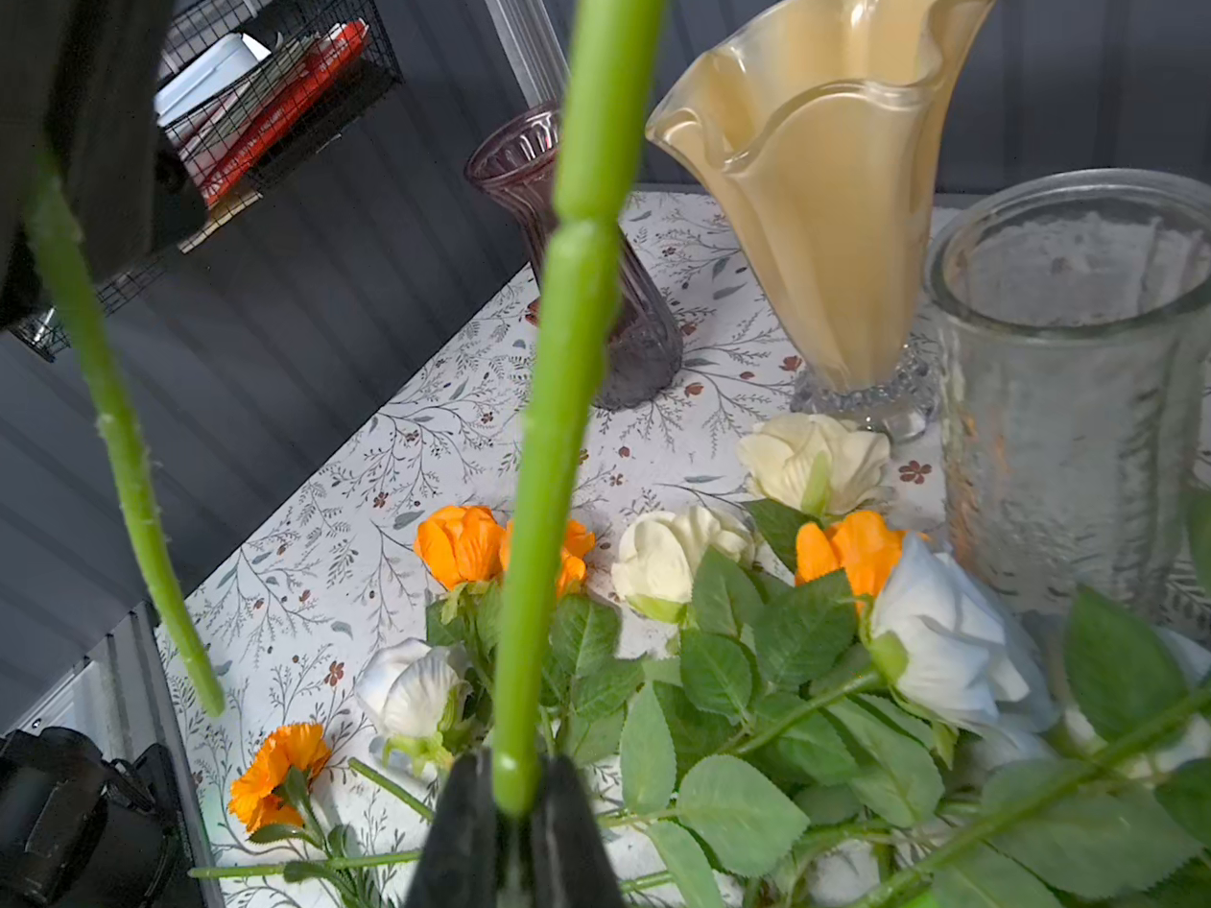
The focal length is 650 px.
- How much jaw opening does the white rose seen at (814, 463) require (millimeters)? Roughly is fine. Just the number.
= 56
- How long is the white rose seen at (814, 463) (millimeters)? Roughly is fine. Just the number.
= 81
- Find which of the cream wavy vase seen at (801, 118) and the white rose seen at (814, 463) lies farther from the camera.
= white rose
